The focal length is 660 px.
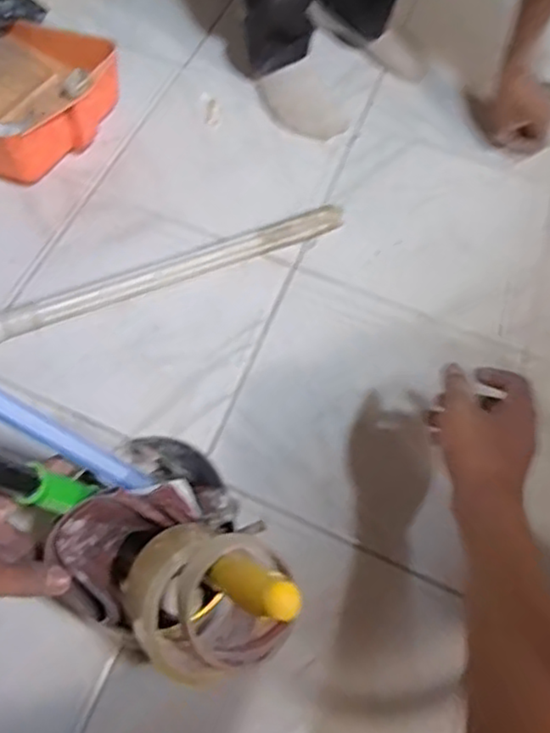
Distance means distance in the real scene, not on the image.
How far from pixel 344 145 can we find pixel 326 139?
30 millimetres

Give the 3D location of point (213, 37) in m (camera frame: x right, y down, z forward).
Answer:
(-0.106, -0.573, 1.063)

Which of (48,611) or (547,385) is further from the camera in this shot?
(547,385)

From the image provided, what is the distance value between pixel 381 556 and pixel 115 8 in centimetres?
97.8

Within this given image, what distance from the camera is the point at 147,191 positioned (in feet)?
2.96

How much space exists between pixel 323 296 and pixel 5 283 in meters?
0.42

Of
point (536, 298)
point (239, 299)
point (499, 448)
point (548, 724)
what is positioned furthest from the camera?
point (536, 298)

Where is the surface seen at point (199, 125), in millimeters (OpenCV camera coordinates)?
(-116, -375, 962)

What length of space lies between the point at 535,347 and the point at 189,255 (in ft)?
1.48

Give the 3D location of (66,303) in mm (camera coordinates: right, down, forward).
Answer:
(-258, -81, 784)

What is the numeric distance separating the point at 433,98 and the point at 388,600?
0.76 metres

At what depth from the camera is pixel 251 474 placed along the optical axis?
744mm

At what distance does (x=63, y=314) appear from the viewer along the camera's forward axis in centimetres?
78.2

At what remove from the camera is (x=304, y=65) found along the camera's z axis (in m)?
0.99

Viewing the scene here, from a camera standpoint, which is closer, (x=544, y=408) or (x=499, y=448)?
(x=499, y=448)

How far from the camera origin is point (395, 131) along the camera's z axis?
1.01m

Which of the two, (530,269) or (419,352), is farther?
(530,269)

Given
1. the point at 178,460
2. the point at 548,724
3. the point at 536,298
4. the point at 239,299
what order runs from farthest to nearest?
1. the point at 536,298
2. the point at 239,299
3. the point at 178,460
4. the point at 548,724

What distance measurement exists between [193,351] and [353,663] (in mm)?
355

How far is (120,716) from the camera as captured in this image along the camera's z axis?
64.0 centimetres

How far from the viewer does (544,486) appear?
2.558 feet

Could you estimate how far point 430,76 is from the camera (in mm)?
1071

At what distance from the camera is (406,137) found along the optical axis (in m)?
1.01
